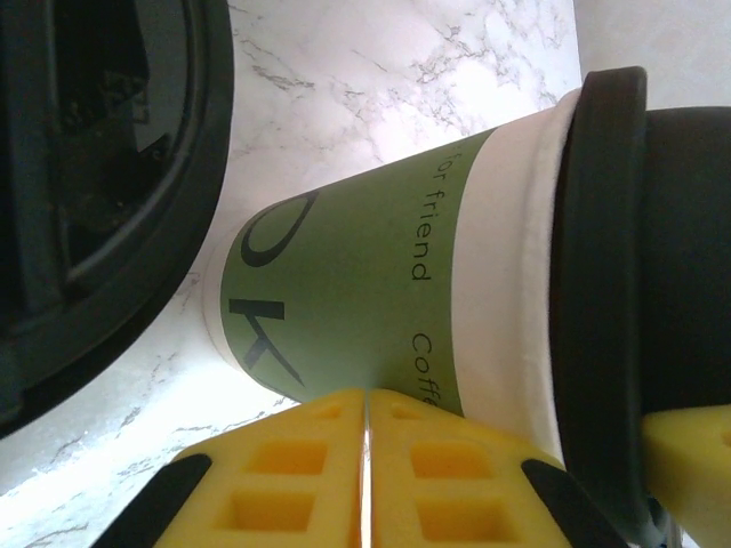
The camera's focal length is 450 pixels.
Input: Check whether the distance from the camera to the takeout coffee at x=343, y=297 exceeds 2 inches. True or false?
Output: true
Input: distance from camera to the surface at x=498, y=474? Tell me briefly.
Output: It's about 2.4 inches away.
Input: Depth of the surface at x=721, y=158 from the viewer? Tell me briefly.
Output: It's about 2.7 inches away.
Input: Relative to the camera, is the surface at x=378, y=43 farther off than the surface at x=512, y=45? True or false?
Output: false
